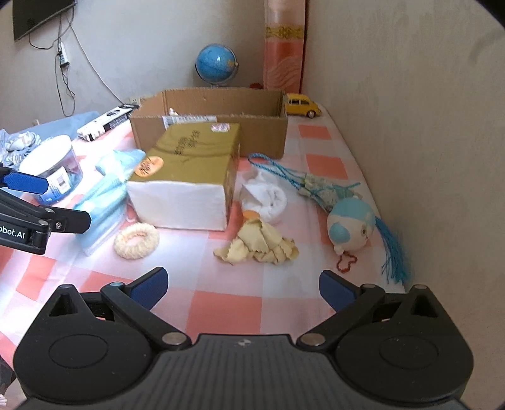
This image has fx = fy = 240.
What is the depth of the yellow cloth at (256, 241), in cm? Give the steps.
True size ≈ 3.5 cm
Edge pixels: (256, 218), (256, 259)
Apparent size = 259 − 218 = 41 px
Depth = focal length × true size ÷ apparent size = 240 × 3.5 ÷ 41 = 20.5 cm
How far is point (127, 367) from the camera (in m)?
0.04
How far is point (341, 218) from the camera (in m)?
0.19
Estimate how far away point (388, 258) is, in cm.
20.3
